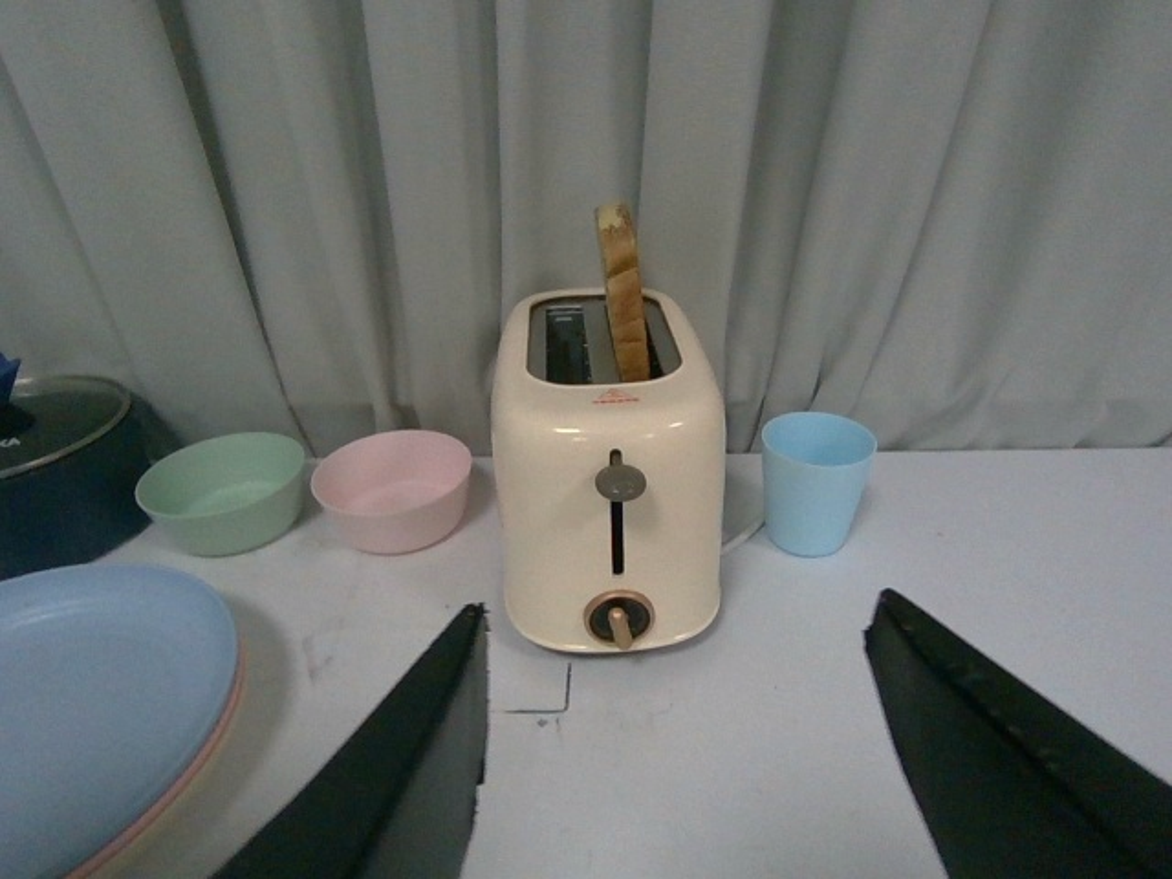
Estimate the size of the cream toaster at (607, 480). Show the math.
True size ≈ 20.0 cm
Edge pixels: (607, 328), (607, 651)
Apparent size = 651 - 328 = 323 px
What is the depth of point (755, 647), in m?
0.440
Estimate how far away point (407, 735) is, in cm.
7.7
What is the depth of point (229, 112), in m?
0.479
